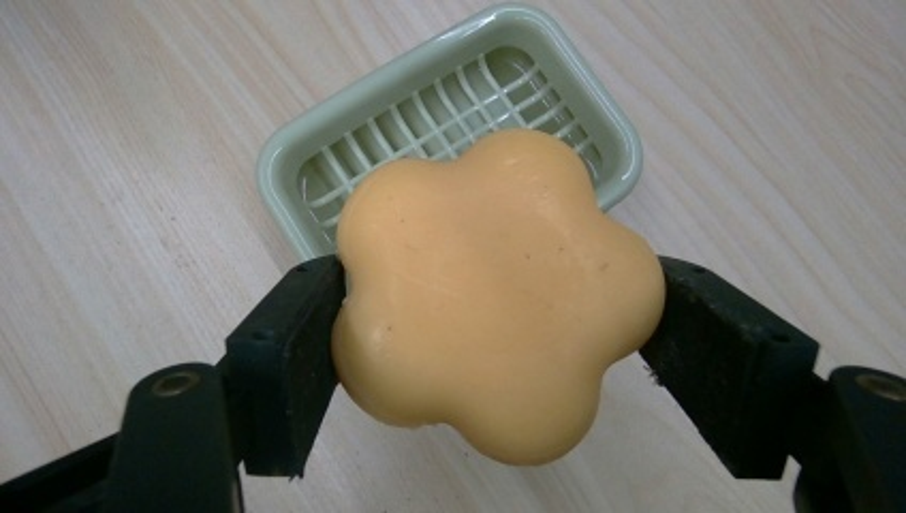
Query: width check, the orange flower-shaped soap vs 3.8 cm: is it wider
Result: Yes.
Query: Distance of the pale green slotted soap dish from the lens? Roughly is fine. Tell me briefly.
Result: I'd say 18 cm.
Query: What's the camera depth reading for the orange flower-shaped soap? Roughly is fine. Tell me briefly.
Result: 8 cm, roughly.
